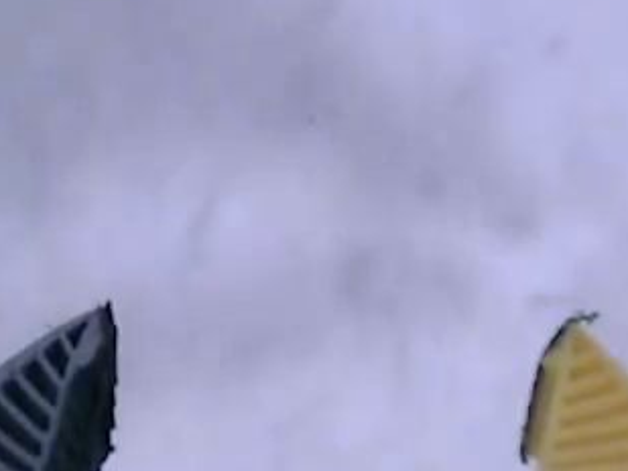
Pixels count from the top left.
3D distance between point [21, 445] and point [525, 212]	3.7 inches
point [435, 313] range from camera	6.3 inches
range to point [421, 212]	6.2 inches
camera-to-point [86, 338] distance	4.6 inches
